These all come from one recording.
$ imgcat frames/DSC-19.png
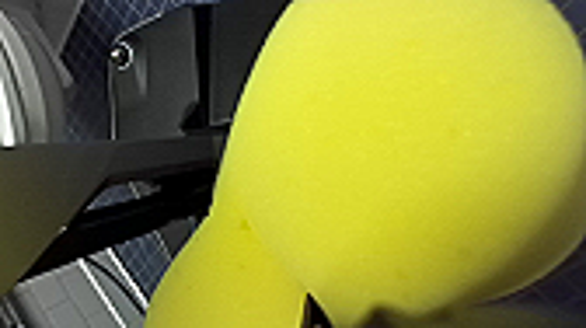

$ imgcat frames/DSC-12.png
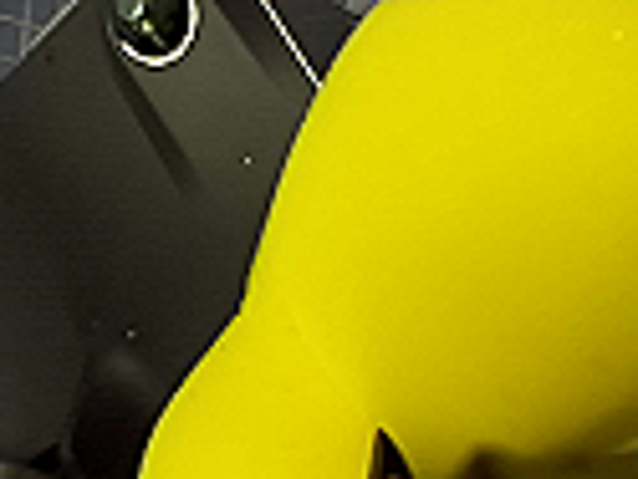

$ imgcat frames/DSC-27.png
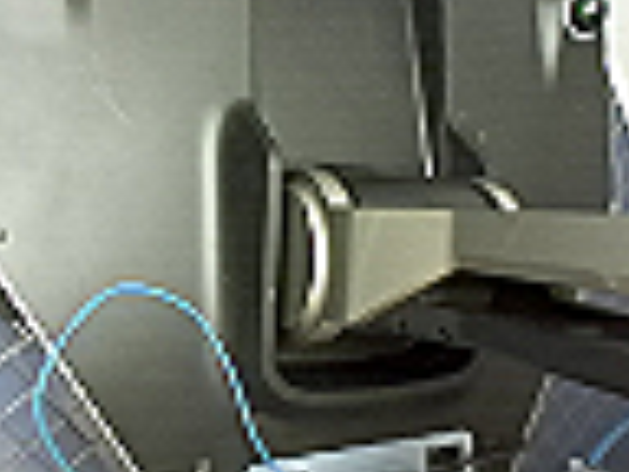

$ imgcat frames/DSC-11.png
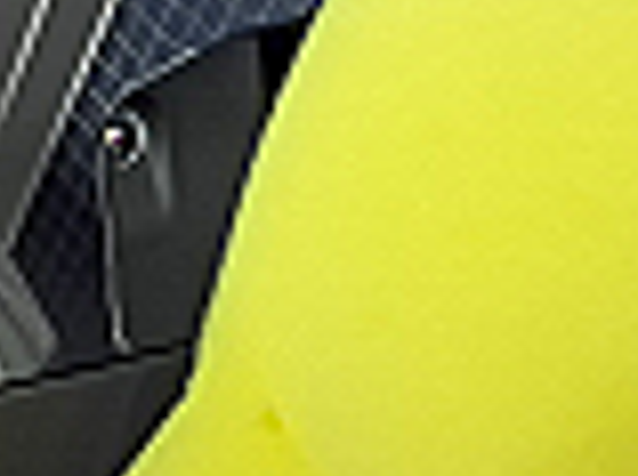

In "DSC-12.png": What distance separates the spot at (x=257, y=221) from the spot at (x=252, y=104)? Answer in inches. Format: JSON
{"value_in": 2.4}
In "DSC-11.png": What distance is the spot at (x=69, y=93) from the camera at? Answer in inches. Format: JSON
{"value_in": 46.8}
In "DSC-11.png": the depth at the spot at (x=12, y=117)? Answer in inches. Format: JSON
{"value_in": 45.3}
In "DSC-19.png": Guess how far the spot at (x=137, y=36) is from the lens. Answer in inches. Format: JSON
{"value_in": 23.8}
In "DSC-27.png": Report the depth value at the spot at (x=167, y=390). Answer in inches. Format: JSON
{"value_in": 15.9}
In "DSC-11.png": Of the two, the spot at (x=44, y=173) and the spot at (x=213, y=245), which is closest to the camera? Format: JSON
{"value": "spot at (x=213, y=245)"}
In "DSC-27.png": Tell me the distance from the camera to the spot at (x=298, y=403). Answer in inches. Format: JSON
{"value_in": 16.8}
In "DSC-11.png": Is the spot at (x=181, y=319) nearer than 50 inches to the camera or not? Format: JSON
{"value": true}
